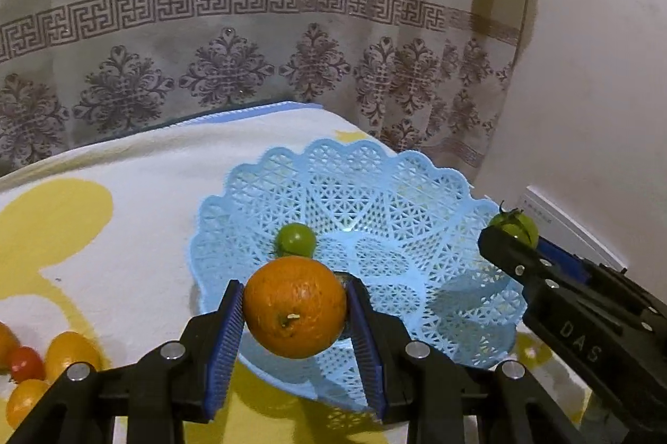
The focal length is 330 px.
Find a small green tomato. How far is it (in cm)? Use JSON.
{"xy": [295, 240], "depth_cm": 22.4}
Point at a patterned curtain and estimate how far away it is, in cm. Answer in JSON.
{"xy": [193, 41], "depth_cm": 39.4}
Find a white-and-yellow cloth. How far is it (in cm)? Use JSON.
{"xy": [87, 237], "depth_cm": 24.1}
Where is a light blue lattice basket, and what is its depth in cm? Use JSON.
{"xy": [405, 221], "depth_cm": 26.2}
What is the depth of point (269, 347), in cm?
10.9
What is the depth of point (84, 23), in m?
0.285
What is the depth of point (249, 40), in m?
0.430
